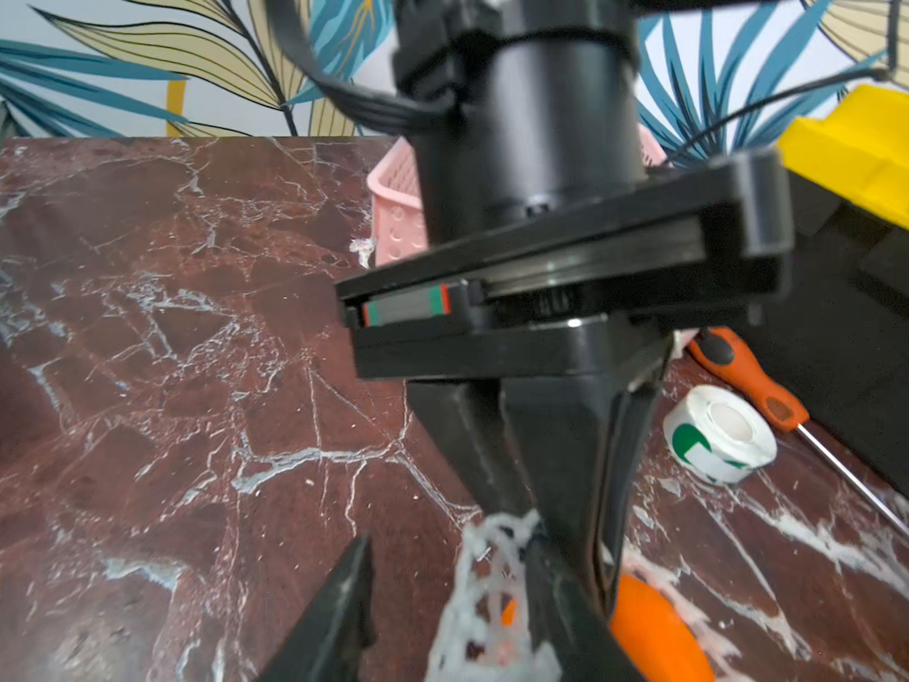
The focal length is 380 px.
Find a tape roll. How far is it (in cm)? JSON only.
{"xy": [720, 439], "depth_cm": 22.7}
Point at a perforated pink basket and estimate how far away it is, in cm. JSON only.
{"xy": [398, 231], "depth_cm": 25.8}
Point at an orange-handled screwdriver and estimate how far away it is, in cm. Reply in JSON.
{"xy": [720, 351], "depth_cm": 29.6}
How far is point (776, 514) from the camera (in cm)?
23.2
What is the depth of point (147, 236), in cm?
29.1
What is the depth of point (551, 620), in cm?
7.6
